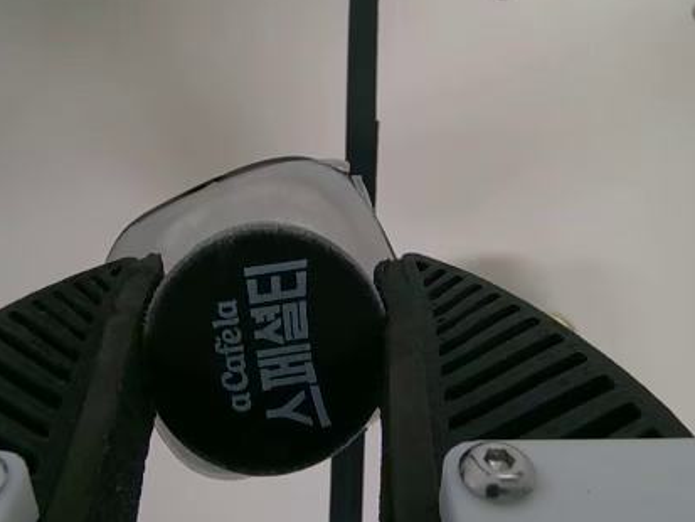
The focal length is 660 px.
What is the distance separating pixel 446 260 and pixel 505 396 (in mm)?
308

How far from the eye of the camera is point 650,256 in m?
0.411

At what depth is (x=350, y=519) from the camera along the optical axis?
363 mm

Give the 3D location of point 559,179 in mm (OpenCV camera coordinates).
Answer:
(129, -50, 407)

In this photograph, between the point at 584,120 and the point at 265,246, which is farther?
the point at 584,120

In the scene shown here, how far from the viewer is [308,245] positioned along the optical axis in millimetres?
95

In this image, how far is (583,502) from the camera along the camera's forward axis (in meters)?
0.063

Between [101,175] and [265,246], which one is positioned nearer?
[265,246]

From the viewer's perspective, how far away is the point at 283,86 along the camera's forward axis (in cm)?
38.4

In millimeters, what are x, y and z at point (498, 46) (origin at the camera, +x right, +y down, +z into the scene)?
(94, -134, 410)

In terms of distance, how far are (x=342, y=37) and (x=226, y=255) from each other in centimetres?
32.9

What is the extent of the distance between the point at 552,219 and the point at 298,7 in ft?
0.655

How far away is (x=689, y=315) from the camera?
41.1 centimetres

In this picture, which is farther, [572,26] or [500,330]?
[572,26]

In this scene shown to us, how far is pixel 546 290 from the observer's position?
0.397 m

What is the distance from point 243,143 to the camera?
0.376 meters

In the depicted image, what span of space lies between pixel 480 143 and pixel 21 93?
0.268m

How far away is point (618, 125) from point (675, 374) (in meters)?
0.156

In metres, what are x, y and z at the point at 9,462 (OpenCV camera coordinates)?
(-0.033, 0.020, 0.064)

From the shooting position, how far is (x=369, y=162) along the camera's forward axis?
0.387 meters

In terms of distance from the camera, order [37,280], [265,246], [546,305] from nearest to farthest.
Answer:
[265,246], [37,280], [546,305]

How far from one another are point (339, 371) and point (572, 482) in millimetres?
42

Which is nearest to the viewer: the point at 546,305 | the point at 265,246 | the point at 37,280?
the point at 265,246
